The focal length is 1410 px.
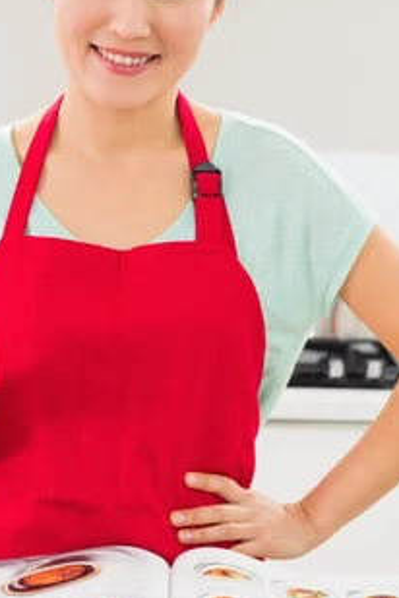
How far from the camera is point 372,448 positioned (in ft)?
5.37

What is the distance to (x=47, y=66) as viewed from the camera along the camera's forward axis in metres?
2.89

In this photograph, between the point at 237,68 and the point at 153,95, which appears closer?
the point at 153,95

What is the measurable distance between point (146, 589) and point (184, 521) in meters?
0.25

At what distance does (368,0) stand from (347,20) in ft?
0.19

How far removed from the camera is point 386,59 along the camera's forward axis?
2.93 meters

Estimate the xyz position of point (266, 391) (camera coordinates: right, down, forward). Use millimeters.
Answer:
(80, 111, 1693)

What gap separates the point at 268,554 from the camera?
157 cm

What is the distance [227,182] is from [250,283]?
0.12 m

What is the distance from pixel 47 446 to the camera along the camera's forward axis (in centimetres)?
157

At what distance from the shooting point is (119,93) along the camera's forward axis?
150 centimetres

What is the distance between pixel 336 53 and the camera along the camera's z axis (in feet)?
9.58

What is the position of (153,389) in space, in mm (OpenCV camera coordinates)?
(-50, 101, 1559)

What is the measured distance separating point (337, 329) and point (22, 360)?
55.6 inches

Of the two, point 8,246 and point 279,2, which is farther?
point 279,2

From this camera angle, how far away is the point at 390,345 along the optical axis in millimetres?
1618

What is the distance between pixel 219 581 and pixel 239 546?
233 mm

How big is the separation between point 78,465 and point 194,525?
0.14 meters

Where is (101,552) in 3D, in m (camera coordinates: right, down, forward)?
(-0.10, 0.25, 1.41)

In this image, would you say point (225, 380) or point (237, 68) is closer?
point (225, 380)

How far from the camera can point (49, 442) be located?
5.13 ft
